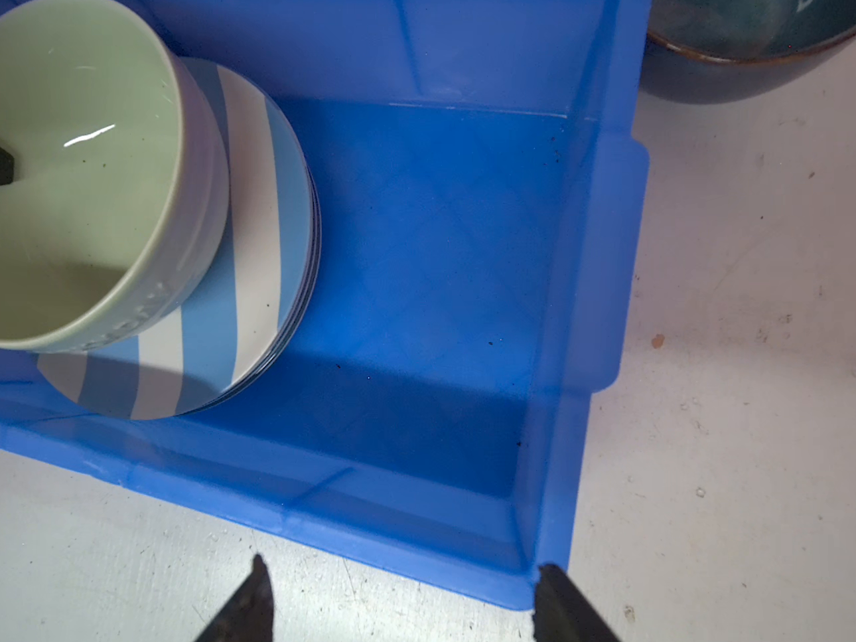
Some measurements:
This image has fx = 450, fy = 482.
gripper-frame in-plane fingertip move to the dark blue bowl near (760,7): Right: 20.8 centimeters, up: 13.0 centimeters.
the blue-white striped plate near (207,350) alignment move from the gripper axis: Left: 10.9 centimeters, down: 3.3 centimeters.
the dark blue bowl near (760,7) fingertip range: 34.5 centimeters.
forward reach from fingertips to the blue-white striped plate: 16.2 centimeters.
